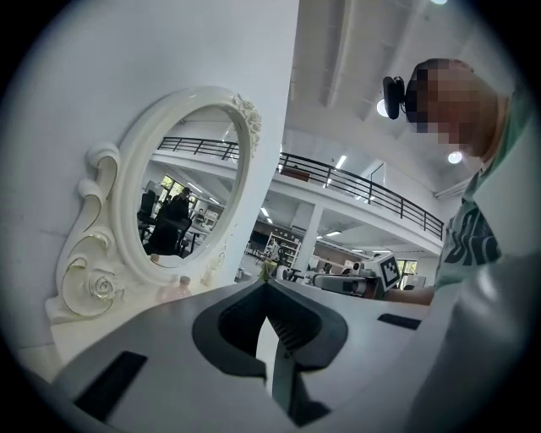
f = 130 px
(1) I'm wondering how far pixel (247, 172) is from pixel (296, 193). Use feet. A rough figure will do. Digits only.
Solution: 9
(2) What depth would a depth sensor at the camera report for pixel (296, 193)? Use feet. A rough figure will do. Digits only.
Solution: 10
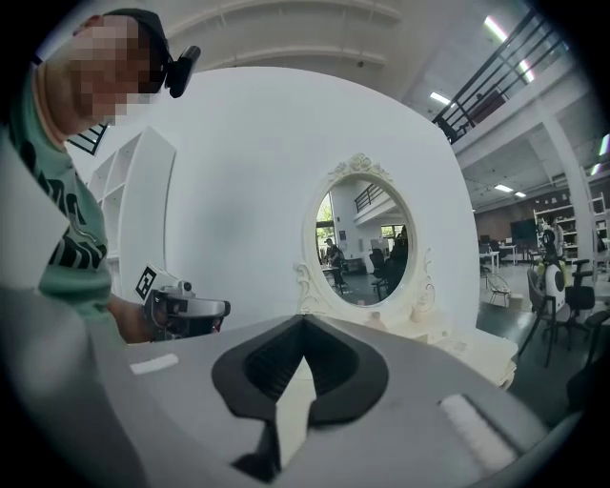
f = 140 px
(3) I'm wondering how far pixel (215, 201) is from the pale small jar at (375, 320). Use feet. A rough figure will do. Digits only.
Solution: 3
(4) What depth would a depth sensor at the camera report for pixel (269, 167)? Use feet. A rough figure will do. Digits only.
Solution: 2
